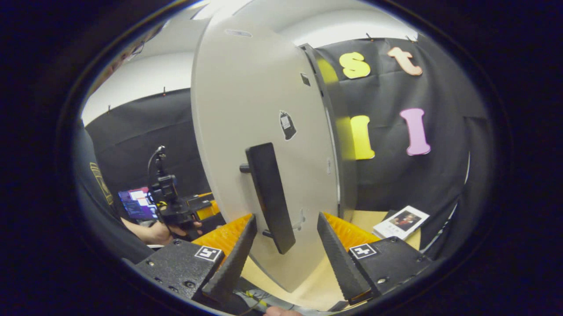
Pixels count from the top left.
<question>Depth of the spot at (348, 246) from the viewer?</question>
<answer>7.6cm</answer>
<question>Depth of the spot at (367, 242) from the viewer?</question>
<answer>7.4cm</answer>
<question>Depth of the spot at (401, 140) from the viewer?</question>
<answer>55.9cm</answer>
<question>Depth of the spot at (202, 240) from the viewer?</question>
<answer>8.0cm</answer>
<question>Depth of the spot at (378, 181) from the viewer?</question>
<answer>72.2cm</answer>
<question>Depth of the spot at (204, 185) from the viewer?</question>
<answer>103.9cm</answer>
